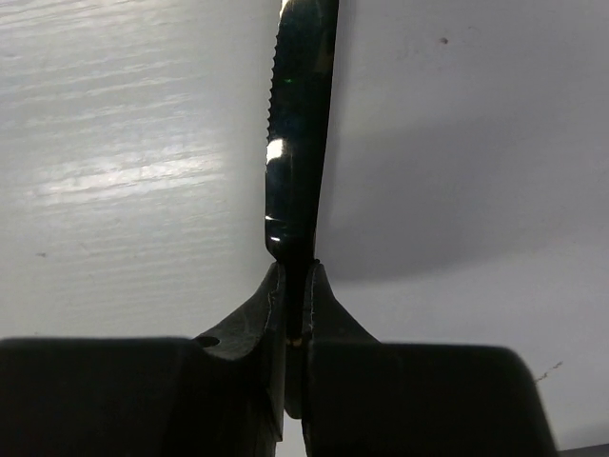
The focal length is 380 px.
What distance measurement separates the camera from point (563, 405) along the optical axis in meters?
0.212

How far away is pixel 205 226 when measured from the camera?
0.462 ft

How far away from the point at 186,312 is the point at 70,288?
0.046m

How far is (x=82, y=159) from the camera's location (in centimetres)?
12.5

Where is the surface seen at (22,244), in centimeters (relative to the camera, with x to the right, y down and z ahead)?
(-10.8, 0.7, 13.8)

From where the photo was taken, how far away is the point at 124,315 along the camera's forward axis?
0.157 metres

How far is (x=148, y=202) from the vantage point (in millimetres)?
134

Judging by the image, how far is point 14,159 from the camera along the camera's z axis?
0.124m

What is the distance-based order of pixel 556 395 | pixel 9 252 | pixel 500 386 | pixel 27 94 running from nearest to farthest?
pixel 500 386 → pixel 27 94 → pixel 9 252 → pixel 556 395

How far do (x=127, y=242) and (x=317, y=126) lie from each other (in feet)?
0.277

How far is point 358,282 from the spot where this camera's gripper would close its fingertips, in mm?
27

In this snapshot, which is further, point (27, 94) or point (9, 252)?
point (9, 252)

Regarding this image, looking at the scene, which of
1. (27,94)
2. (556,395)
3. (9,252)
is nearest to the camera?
(27,94)

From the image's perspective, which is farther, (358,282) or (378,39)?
(358,282)

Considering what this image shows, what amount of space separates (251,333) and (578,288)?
0.164 m

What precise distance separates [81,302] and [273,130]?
10.8 cm

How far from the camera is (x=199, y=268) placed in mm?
149

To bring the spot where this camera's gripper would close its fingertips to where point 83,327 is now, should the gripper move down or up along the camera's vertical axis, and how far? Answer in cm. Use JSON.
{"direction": "down", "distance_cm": 2.5}

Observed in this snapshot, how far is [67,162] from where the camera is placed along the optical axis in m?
0.125

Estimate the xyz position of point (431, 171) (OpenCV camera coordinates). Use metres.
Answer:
(0.044, -0.020, 0.138)

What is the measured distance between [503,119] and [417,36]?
43 mm

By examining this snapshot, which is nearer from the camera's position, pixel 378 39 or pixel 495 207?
pixel 378 39

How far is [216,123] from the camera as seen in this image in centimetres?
12.3

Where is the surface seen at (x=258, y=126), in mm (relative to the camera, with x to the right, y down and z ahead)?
(-18, -34, 125)

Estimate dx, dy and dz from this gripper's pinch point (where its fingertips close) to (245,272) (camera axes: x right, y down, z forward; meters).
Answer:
(-0.022, 0.000, 0.003)

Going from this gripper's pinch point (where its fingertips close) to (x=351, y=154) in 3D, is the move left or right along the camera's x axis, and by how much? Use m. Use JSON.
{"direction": "right", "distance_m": 0.019}
